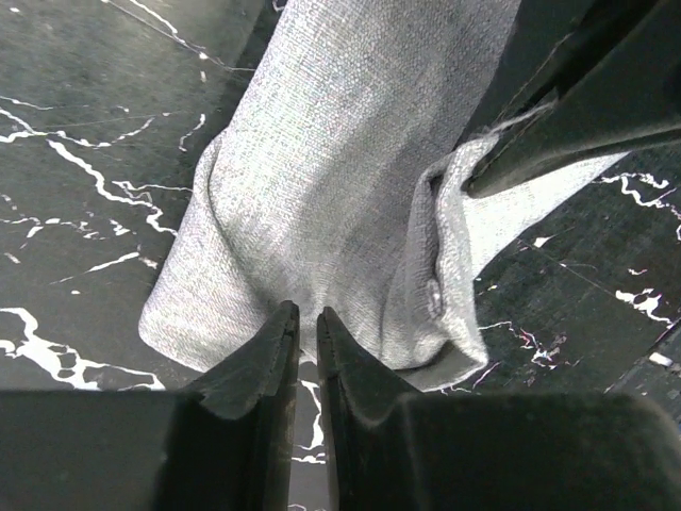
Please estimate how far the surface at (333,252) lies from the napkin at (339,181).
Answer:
2.4 centimeters
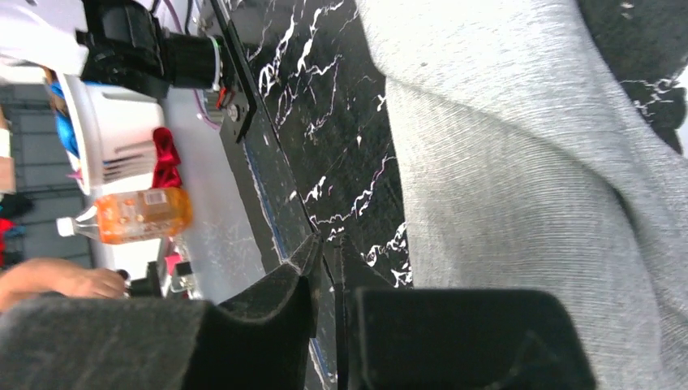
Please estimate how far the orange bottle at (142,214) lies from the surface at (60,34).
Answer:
37.4 centimeters
